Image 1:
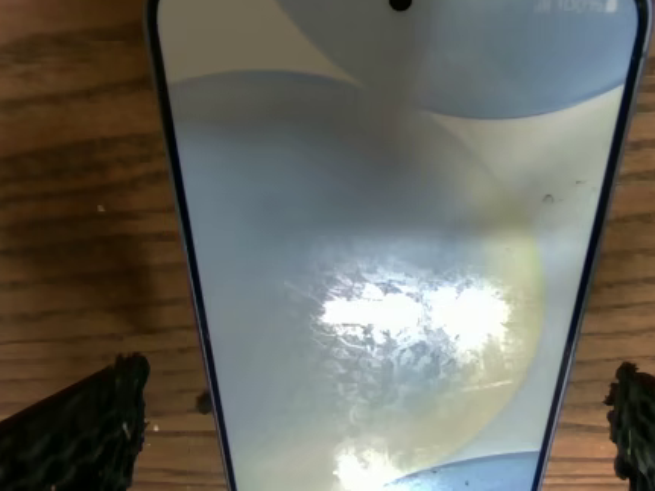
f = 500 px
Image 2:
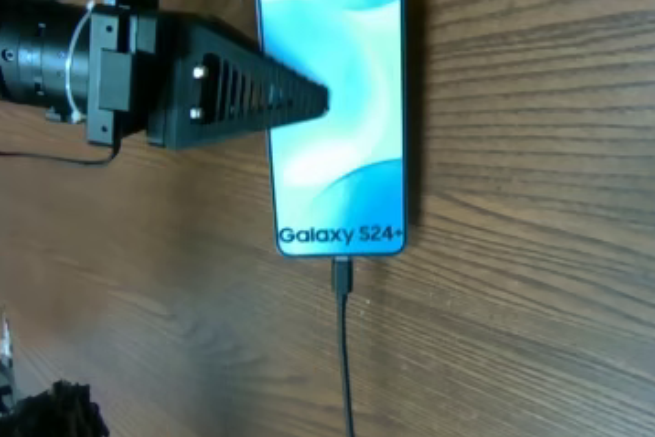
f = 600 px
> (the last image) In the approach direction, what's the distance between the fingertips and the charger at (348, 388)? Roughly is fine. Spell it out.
Ten inches
